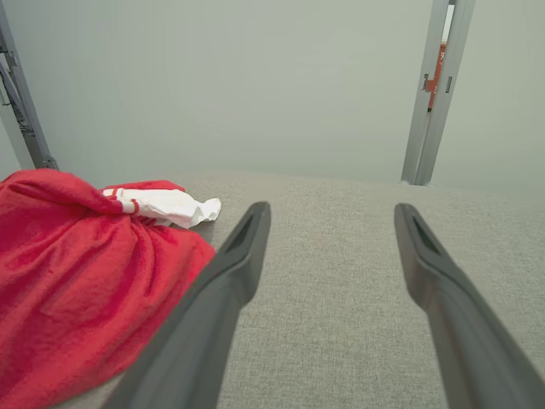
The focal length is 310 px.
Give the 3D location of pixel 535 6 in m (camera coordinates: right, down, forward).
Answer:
(0.513, -0.392, 0.511)

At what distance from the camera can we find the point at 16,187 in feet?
0.71

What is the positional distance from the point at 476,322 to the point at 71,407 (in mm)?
246

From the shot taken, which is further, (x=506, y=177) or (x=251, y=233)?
(x=506, y=177)

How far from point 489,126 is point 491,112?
0.03m

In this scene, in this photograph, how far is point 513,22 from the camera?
53.4 cm

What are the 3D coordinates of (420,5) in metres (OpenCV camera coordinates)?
(0.291, -0.396, 0.560)

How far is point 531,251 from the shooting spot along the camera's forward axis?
29.4cm

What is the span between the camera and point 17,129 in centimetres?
67.2

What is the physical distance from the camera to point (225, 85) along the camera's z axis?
0.73 m

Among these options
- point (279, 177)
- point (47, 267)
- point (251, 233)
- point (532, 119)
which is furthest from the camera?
point (532, 119)

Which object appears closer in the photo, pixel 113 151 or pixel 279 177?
pixel 279 177

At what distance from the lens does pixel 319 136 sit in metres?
0.74

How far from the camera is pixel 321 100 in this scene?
696mm

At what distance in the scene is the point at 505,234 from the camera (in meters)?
0.32

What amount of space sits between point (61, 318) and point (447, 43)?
74.2cm

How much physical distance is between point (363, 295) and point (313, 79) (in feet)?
1.80

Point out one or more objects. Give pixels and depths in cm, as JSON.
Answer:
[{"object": "garment", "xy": [36, 283], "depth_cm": 20.7}]
